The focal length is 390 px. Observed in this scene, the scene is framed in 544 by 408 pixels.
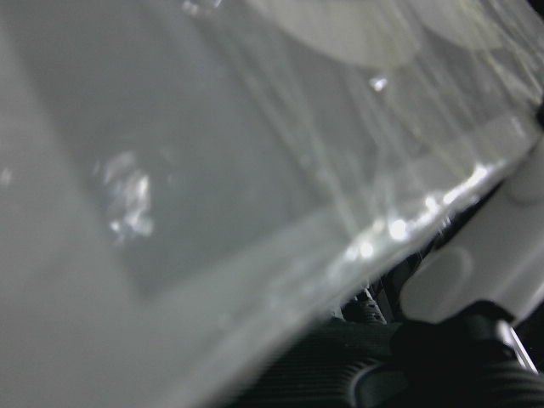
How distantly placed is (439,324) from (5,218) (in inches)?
5.44

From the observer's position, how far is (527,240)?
140mm

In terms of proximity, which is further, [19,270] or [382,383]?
[382,383]

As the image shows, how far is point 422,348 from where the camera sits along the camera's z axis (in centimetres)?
12.7

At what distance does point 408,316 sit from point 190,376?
0.082 m

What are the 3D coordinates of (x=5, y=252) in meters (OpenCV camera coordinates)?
(-0.076, 0.013, 0.111)

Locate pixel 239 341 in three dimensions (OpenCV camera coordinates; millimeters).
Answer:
(-11, 42, 125)

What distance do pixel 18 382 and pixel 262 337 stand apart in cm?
9.4

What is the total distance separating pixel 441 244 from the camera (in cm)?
15.5

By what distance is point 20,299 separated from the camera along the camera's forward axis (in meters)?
0.129

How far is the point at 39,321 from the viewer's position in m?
0.144

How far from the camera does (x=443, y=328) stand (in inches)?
4.97

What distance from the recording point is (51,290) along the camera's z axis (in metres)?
0.124

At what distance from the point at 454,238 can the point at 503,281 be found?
0.074 ft

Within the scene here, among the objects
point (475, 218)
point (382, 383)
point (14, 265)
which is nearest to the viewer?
point (14, 265)

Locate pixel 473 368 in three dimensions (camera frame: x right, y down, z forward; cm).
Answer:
(6.0, 4.9, 11.8)

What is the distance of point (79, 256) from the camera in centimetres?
11.9

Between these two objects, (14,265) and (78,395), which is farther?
(78,395)

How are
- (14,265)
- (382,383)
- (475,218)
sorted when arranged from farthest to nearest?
(475,218) > (382,383) > (14,265)

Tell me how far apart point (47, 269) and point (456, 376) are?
0.126 meters

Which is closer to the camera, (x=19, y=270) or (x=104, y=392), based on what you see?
(x=19, y=270)

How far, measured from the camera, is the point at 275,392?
0.441 feet

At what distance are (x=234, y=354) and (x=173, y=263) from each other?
35 millimetres
